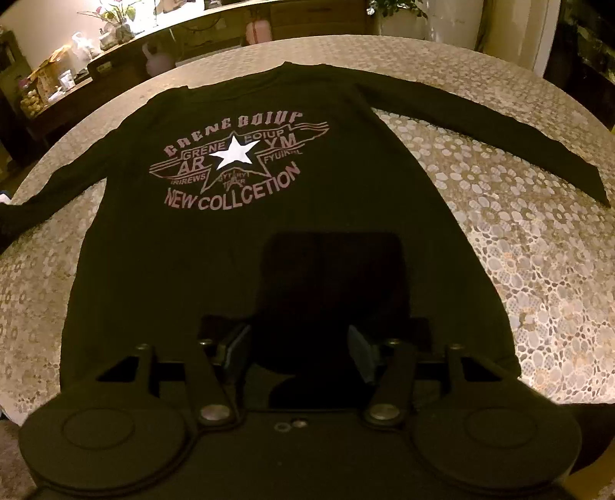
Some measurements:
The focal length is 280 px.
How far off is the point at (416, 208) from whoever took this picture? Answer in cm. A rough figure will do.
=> 20 centimetres
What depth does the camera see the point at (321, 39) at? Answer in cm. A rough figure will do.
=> 47 centimetres
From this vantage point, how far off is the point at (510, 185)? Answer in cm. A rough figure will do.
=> 22 centimetres
